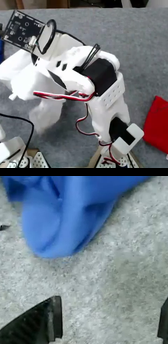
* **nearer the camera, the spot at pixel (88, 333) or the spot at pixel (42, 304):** The spot at pixel (42, 304)
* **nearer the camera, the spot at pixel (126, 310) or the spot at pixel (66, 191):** The spot at pixel (66, 191)
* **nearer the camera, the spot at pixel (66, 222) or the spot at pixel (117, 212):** The spot at pixel (66, 222)
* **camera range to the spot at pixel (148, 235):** 176 millimeters
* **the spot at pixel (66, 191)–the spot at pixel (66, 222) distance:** 14 millimeters
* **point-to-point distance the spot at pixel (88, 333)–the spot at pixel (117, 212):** 80 millimeters
